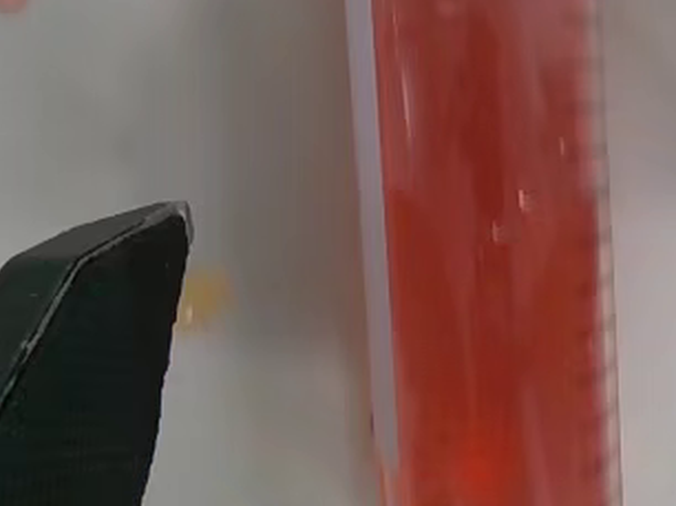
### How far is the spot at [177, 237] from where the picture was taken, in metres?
0.098 metres.

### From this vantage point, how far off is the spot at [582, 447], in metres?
0.098 metres.

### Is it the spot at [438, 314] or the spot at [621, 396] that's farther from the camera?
The spot at [621, 396].

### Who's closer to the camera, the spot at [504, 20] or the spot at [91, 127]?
The spot at [504, 20].

